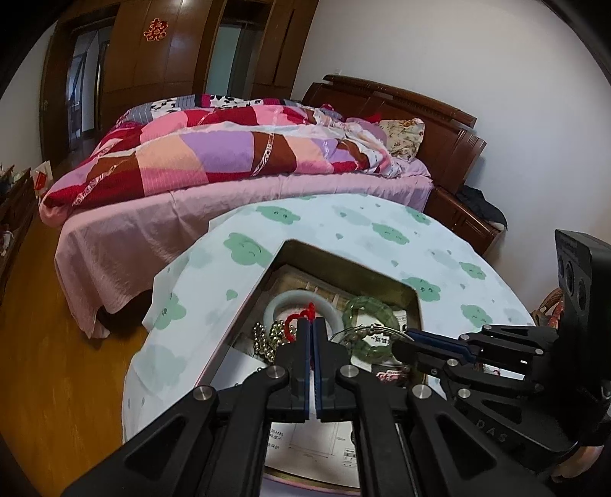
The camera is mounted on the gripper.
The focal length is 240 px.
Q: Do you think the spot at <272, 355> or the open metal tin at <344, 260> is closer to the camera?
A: Going with the spot at <272, 355>.
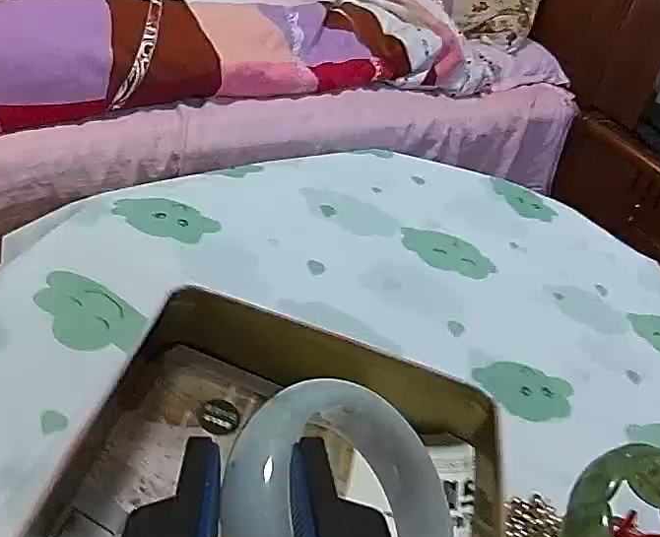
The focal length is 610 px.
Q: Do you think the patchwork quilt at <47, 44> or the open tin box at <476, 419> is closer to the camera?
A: Going with the open tin box.
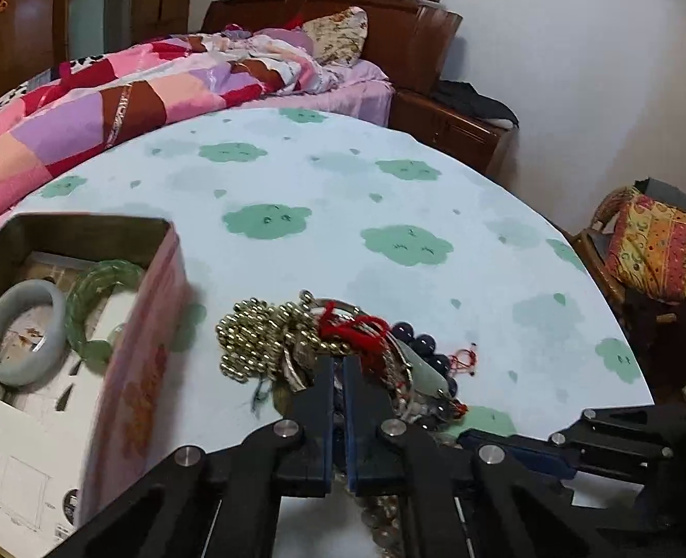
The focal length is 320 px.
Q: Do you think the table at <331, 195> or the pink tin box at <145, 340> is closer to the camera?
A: Going with the pink tin box.
